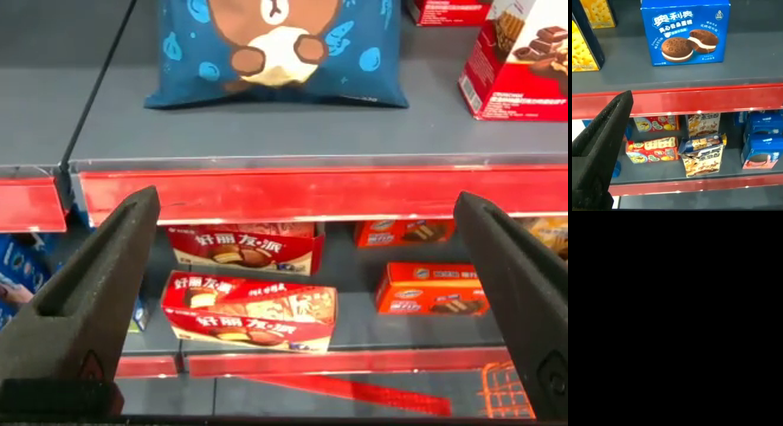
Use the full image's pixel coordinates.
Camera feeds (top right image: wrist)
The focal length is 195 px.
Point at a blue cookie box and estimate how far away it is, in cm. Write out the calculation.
Location: (685, 31)
Edges: (645, 33), (726, 33)
Span in pixels = 726 - 645 = 81 px
True span ≈ 10.1 cm
Depth = focal length · true span / span in pixels = 195 · 10.1 / 81 = 24.3 cm
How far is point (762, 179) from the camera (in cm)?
57.1
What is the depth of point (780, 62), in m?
0.28
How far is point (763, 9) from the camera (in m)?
0.38
